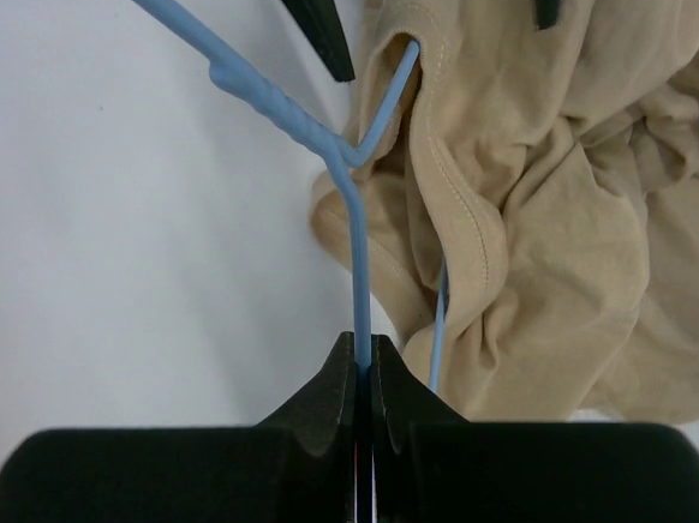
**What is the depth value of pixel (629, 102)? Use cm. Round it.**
20 cm

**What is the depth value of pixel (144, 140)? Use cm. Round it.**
28 cm

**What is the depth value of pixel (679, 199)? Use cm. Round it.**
25 cm

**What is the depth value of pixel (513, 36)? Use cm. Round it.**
22 cm

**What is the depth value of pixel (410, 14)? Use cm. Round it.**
16 cm

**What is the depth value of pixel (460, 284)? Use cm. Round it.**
19 cm

